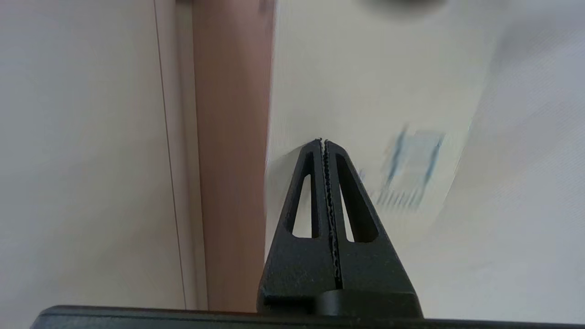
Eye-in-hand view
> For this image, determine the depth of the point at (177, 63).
Close to 51.4 cm.
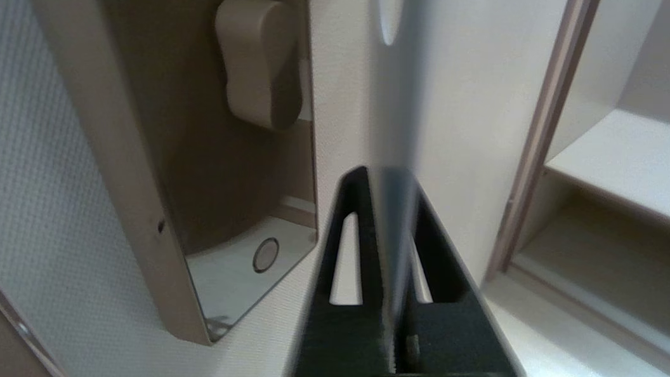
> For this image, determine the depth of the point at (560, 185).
Close to 117.7 cm.
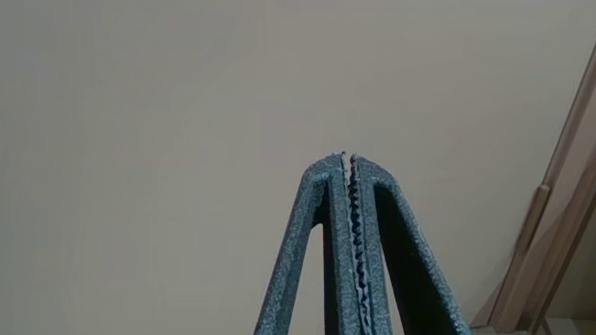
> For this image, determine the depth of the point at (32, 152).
Close to 66.5 cm.
